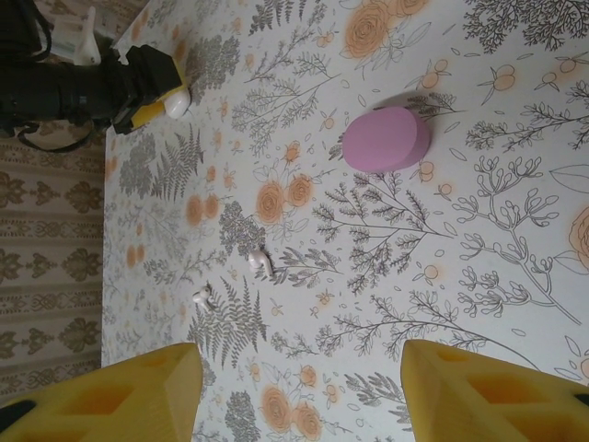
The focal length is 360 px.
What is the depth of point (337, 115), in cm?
30.0
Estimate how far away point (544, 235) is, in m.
0.193
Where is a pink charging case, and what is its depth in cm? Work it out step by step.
Position in the image: (386, 140)
Opposite edges: (342, 144), (431, 135)
Size in the image = √((431 - 342)² + (144 - 135)²) = 89 px
Actual size ≈ 6.1 cm
Depth = focal length × actual size / size in the image = 360 × 6.1 / 89 = 24.7 cm
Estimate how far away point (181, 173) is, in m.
0.488
